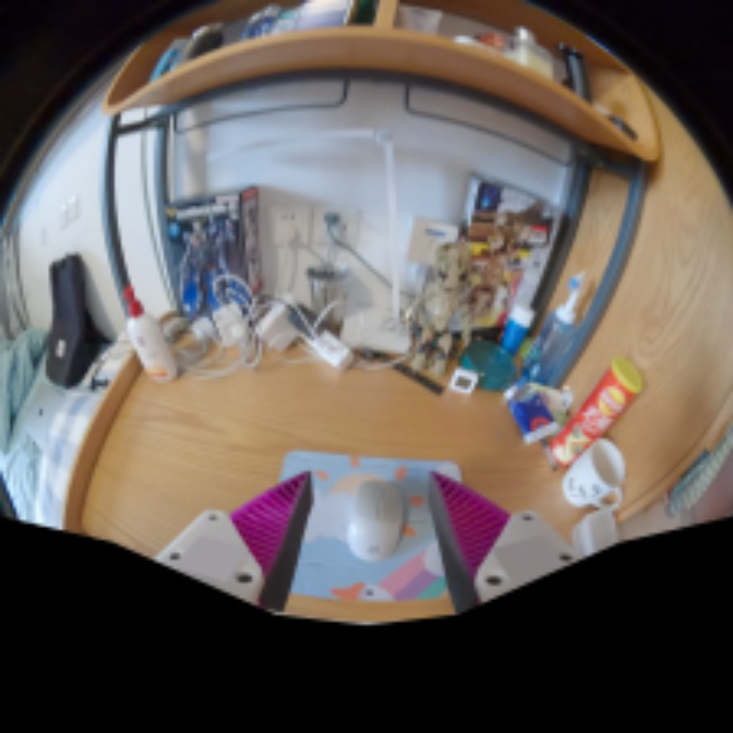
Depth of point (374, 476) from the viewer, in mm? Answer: Its depth is about 383 millimeters.
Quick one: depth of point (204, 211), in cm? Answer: The depth is 41.6 centimeters.
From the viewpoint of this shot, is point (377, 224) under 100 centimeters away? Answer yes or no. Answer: yes
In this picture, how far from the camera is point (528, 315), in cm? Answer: 51.2 centimeters from the camera.
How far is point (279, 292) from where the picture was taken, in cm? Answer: Around 63.0 centimeters.
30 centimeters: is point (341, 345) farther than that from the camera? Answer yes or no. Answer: yes
